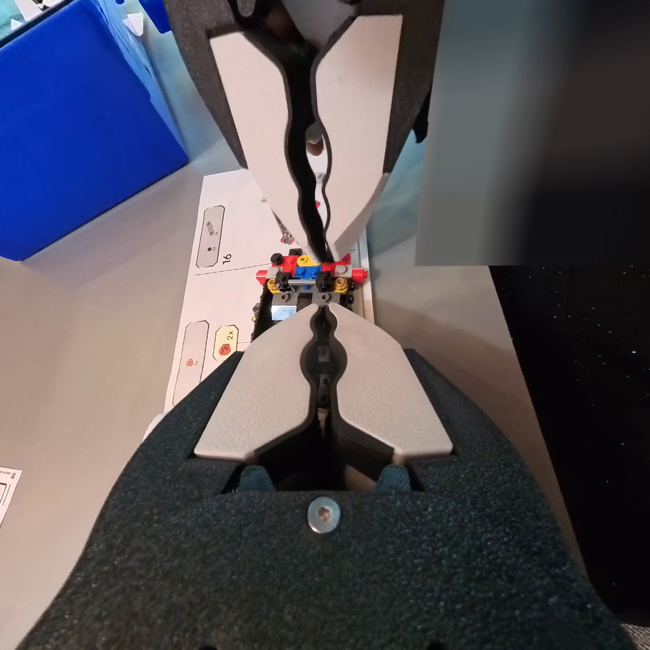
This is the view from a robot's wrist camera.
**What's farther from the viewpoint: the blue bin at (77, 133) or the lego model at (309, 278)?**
The blue bin.

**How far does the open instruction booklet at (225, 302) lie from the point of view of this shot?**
18.2 cm.

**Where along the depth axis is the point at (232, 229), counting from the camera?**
20.4 cm.

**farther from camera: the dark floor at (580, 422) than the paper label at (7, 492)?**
No.

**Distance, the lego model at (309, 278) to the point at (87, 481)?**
17.6 cm.

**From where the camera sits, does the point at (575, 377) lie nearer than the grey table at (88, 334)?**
Yes.

